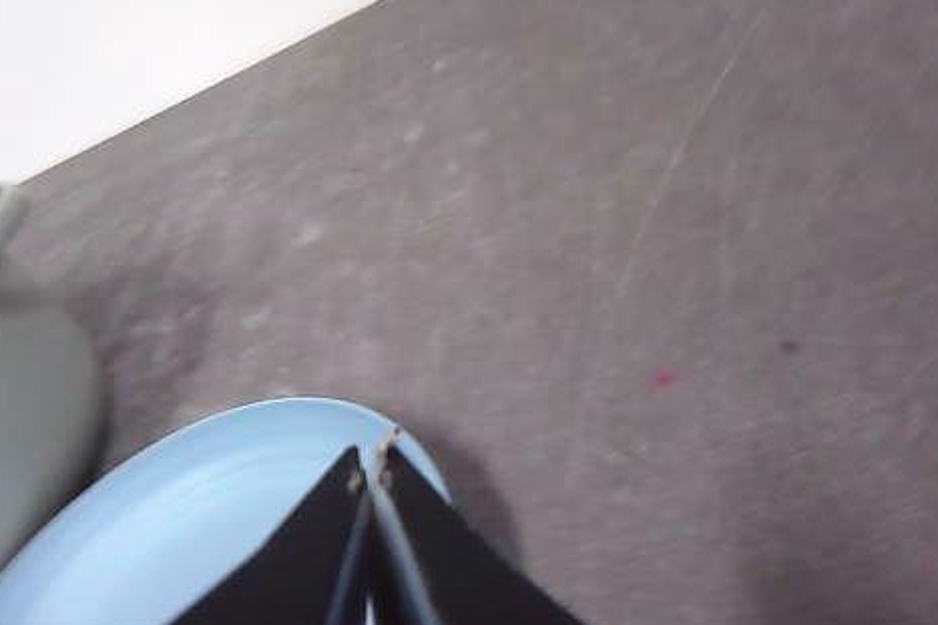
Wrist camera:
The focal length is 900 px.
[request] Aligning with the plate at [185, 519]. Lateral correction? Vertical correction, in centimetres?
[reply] left 7.0 centimetres and down 13.2 centimetres
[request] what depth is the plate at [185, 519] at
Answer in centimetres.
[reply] 34.5 centimetres
